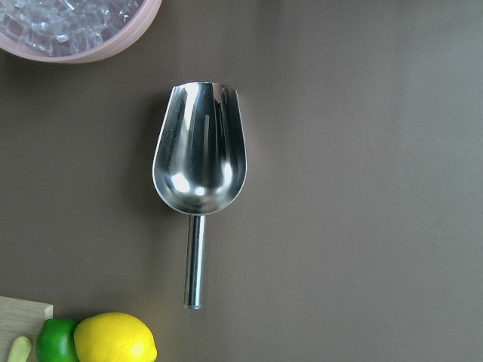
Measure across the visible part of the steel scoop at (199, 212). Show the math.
Actual size ≈ 23.7 cm
Edges: (199, 82), (199, 308)
Size in the image = 308 - 82 = 226 px
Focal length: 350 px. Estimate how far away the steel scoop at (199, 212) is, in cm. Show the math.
Depth = focal length · actual size / size in the image = 350 · 23.7 / 226 = 36.7 cm
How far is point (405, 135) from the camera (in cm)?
38.3
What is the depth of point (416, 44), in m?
0.376
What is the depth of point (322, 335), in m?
0.402
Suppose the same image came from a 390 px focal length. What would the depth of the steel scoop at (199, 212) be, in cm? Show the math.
Depth = focal length · actual size / size in the image = 390 · 23.7 / 226 = 40.9 cm
